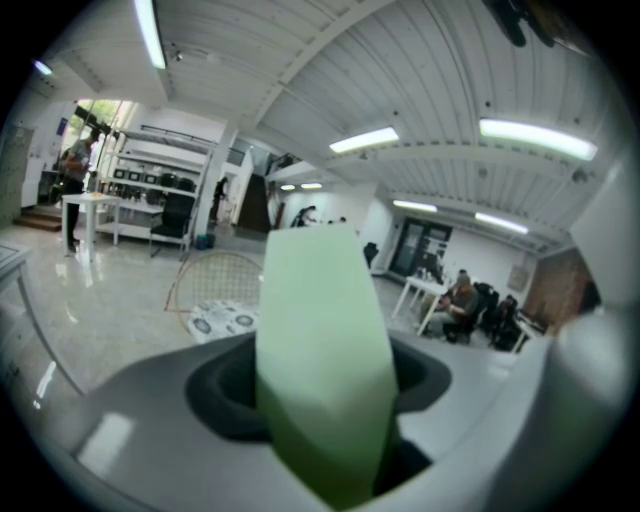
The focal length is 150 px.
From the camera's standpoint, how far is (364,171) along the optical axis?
3567 millimetres

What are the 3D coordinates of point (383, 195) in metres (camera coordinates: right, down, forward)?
(1.842, -1.836, 4.113)

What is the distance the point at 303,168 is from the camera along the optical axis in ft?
14.687

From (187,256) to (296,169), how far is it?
14.286 feet

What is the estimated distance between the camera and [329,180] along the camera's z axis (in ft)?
16.334

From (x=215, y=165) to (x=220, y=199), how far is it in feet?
9.137

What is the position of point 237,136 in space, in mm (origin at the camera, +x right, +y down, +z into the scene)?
(-3743, -5369, 5093)

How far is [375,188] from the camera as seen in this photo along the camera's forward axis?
382.7 cm

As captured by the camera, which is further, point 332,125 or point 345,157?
point 345,157

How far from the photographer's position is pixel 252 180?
550.6cm

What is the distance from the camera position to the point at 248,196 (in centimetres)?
525.6

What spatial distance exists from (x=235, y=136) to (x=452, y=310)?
8.953 meters

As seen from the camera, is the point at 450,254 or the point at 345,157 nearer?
the point at 345,157

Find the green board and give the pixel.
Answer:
(322, 370)

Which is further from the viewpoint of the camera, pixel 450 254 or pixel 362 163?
pixel 450 254

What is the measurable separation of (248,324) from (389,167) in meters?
3.809

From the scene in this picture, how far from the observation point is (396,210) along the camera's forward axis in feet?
15.832

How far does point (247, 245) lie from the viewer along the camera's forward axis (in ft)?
11.139
